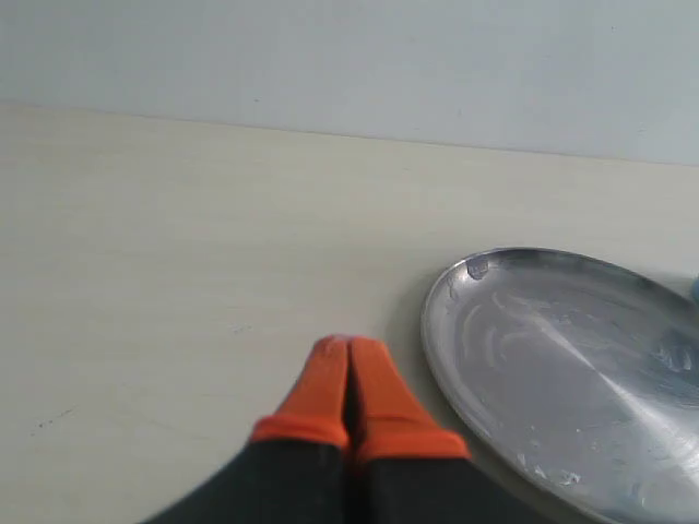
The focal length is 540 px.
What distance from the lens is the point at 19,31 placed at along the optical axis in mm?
569

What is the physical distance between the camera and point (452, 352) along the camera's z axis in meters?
0.369

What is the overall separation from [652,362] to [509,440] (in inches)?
5.87

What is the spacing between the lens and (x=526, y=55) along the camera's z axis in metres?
0.623

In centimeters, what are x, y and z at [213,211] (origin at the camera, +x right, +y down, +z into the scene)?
(-12.1, -2.4, 48.7)

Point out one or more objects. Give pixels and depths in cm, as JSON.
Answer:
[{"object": "steel plate", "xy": [578, 370], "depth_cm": 37.5}]

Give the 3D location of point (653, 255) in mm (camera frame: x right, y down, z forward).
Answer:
(295, 18, 524)

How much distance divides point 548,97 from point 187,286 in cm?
49.0

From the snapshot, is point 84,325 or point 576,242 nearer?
point 84,325

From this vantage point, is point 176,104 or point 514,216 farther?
point 176,104

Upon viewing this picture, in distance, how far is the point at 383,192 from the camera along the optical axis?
1.837 feet

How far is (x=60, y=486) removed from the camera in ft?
0.870

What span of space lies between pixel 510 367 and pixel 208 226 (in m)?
0.270

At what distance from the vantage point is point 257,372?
1.113 ft

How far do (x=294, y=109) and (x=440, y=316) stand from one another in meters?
0.350

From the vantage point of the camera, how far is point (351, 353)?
106mm

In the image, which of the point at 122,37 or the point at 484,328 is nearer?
the point at 484,328

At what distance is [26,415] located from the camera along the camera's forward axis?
295 mm
